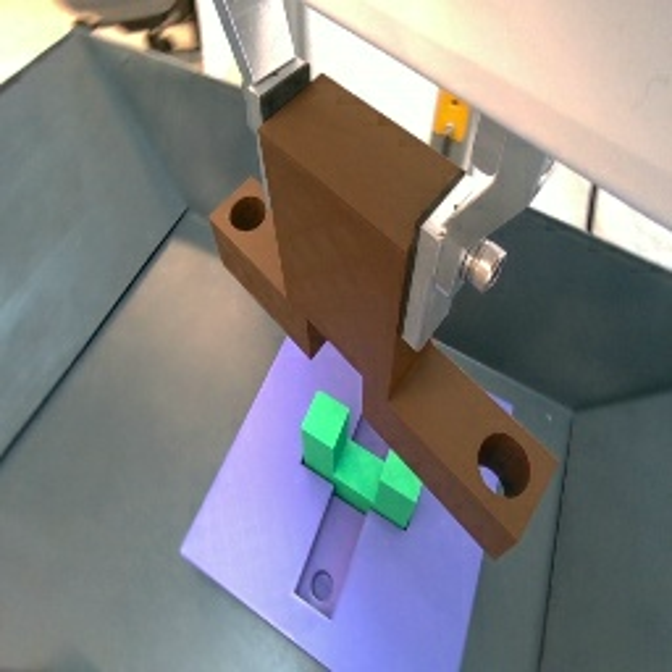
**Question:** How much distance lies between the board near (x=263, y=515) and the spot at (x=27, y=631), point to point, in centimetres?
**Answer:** 22.8 cm.

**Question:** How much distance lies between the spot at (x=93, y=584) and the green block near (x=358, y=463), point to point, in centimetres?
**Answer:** 26.4 cm.

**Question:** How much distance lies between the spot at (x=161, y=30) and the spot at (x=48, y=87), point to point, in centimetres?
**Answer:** 34.9 cm.

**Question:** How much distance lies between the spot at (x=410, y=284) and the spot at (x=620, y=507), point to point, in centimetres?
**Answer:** 36.0 cm.

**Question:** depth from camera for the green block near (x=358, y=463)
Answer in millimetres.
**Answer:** 365 mm.

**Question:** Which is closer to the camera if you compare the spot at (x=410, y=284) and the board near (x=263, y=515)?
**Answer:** The spot at (x=410, y=284).

